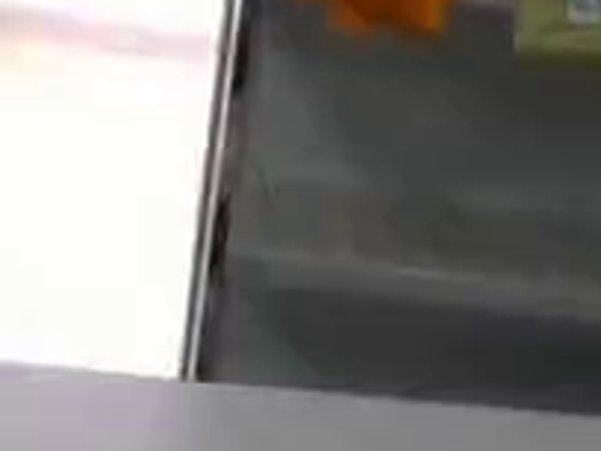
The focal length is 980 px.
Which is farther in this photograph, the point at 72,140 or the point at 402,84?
the point at 72,140

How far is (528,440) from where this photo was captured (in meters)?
0.615

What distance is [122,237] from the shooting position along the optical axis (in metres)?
1.757

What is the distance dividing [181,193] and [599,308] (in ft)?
2.644

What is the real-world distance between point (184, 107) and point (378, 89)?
0.367m

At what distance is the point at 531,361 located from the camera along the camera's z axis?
1608 millimetres

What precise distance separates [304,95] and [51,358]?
69.7 centimetres

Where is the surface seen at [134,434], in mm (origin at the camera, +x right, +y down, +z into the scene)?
(-93, 118, 550)

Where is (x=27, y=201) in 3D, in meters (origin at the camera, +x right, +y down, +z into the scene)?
(-0.473, -0.039, 1.744)

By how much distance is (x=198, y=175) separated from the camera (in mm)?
1728

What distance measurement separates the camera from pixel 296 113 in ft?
4.975

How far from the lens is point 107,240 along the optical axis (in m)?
1.760

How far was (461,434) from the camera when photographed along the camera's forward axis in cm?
61.0

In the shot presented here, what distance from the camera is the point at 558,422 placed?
0.653 meters

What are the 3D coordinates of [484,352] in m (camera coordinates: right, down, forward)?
(0.309, 0.212, 1.599)

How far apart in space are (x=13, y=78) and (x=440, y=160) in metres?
0.737

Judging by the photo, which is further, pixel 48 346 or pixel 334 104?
pixel 48 346

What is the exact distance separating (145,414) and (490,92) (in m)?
1.082

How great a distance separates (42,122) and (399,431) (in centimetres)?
125.7

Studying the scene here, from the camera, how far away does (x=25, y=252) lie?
1.763 meters

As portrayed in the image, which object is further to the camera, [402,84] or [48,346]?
[48,346]
